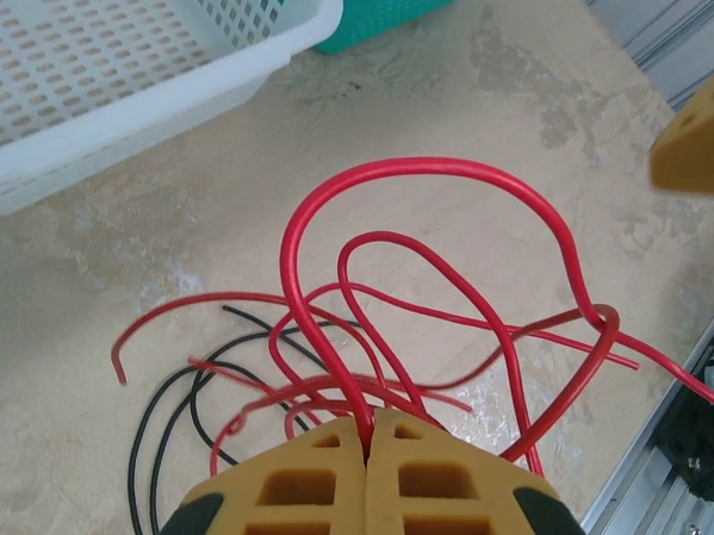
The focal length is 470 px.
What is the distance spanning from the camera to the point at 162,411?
270 millimetres

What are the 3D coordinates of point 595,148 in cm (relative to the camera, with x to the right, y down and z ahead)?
(24.8, -12.4, 47.7)

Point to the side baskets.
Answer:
(389, 6)

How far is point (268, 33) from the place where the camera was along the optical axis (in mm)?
316

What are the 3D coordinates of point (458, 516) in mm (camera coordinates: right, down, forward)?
(13, 31, 58)

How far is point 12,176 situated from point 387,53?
0.327 metres

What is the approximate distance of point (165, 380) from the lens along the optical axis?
10.83 inches

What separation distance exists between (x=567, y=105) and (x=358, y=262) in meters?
0.311

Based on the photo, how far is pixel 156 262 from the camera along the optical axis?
0.965 feet

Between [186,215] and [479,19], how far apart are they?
1.211ft

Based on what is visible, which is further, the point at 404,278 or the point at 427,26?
the point at 427,26

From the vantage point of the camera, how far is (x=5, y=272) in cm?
26.4

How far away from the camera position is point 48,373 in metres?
0.256

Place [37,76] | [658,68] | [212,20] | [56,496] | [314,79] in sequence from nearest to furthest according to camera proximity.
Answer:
[56,496] → [37,76] → [212,20] → [314,79] → [658,68]

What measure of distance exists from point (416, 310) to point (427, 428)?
10.44 inches

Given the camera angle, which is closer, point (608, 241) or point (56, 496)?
point (56, 496)

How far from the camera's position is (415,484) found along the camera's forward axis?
0.238 feet

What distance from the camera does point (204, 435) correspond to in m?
0.271
